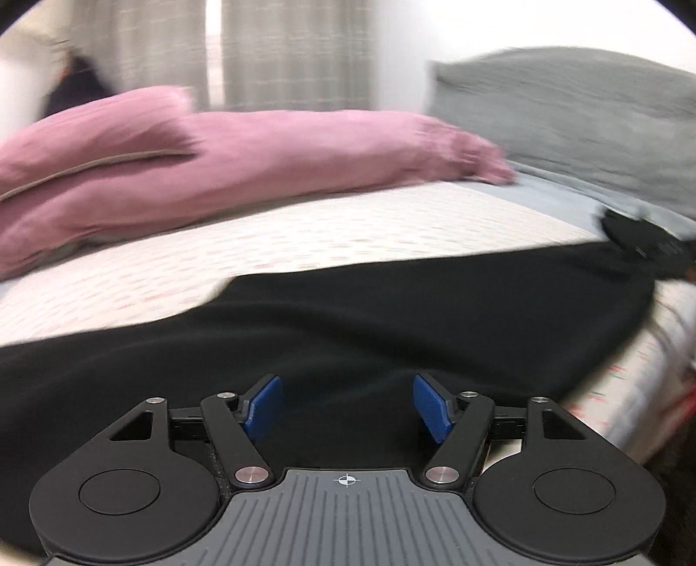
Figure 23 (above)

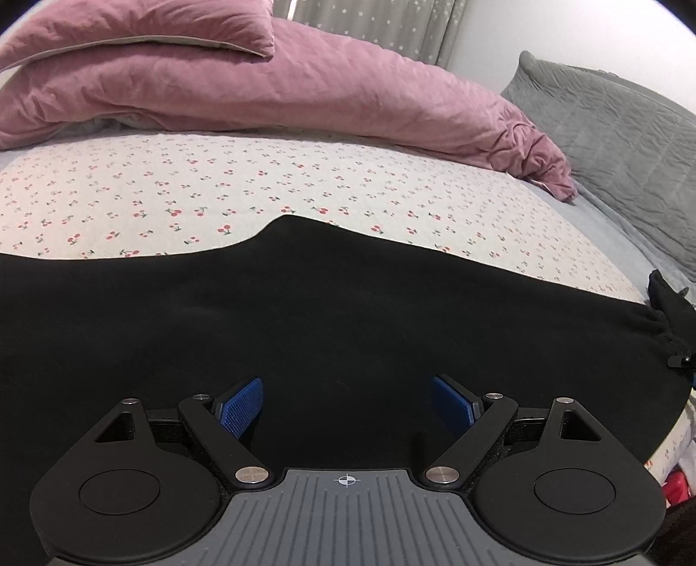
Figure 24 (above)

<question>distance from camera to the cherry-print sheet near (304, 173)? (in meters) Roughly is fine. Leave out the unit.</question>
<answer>0.4</answer>
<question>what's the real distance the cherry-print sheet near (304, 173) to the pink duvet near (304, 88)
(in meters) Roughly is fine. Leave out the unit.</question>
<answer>0.2</answer>
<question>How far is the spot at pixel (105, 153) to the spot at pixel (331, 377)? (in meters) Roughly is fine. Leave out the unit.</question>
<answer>0.5</answer>
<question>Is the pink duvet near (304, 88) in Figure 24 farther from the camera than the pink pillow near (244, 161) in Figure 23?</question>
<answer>No.</answer>
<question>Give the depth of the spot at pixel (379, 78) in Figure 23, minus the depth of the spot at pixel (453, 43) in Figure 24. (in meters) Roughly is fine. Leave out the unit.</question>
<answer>0.4</answer>
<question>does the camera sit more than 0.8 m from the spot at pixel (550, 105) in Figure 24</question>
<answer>Yes.</answer>
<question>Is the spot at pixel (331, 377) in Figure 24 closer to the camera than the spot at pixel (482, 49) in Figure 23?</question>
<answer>Yes.</answer>
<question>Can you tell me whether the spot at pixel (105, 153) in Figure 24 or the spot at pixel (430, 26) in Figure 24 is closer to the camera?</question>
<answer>spot at pixel (105, 153) in Figure 24</answer>
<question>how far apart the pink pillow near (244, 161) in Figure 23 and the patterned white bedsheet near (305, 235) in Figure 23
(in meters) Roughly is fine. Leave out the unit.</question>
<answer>0.3</answer>
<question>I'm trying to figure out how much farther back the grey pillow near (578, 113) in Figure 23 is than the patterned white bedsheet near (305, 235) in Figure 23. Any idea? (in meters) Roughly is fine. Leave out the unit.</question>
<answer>0.4</answer>
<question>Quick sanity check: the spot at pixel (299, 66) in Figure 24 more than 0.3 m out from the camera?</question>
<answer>Yes.</answer>
